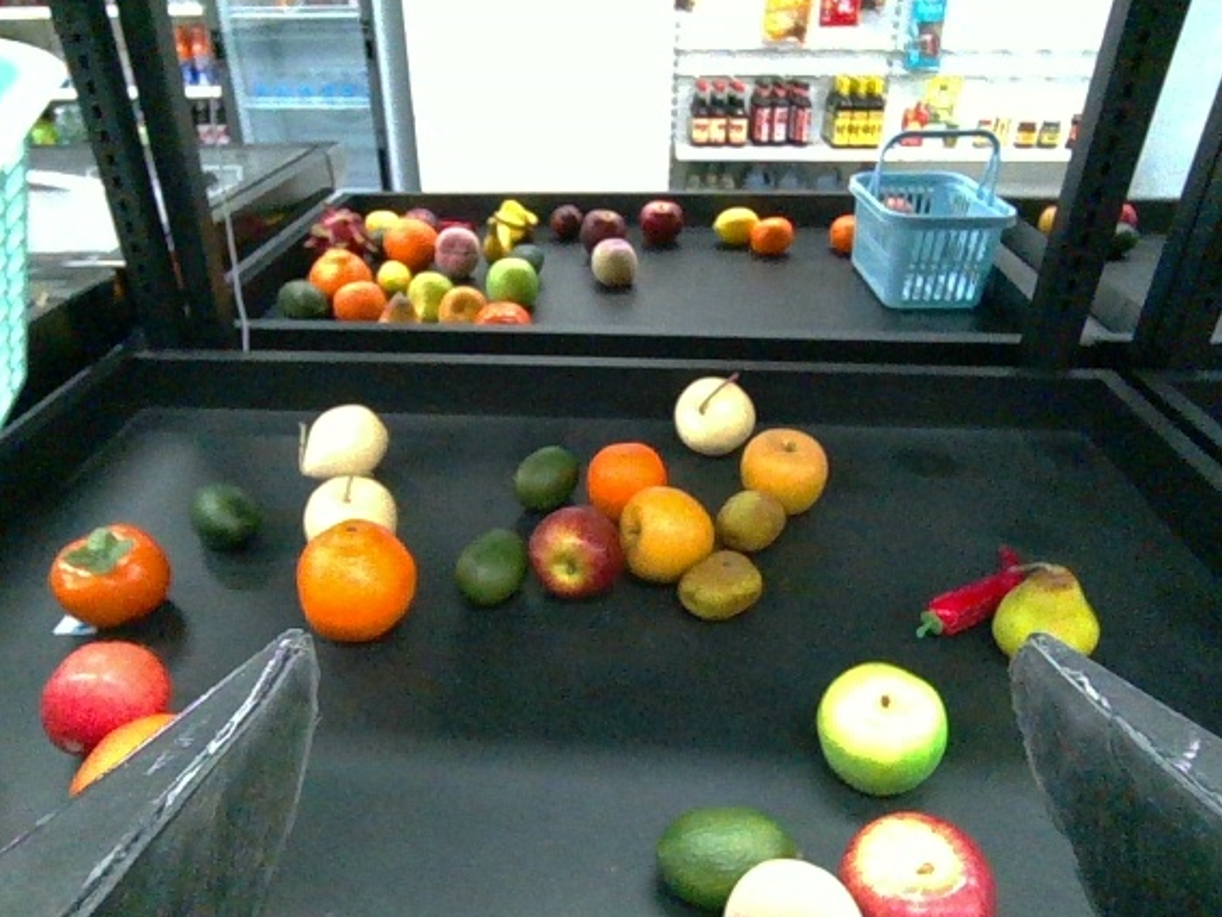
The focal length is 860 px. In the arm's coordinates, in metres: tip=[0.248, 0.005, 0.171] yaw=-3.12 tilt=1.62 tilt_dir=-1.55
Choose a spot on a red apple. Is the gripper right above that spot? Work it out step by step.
Red apple: at (917, 890)
Spot straight below the gripper: below the image
Offset right in the image ≈ 0.160 m
Offset up in the image ≈ 0.225 m
Image right, in the arm's axes = (cos(yaw), sin(yaw)) = (cos(-3.12), sin(-3.12)) = (-1.000, -0.022)
Image up, in the arm's axes = (-sin(yaw), cos(yaw)) = (0.022, -1.000)
Move = offset right × image right + offset up × image up = 0.160 × (-1.000, -0.022) + 0.225 × (0.022, -1.000) = (-0.155, -0.229) m
New position = tip + move = (0.248, 0.005) + (-0.155, -0.229) = (0.093, -0.224) m
Distance to move = √((-0.155)² + (-0.229)²) = 0.277 m
Lined up (within 0.02 m)? 0.277 ≥ 0.02, so no
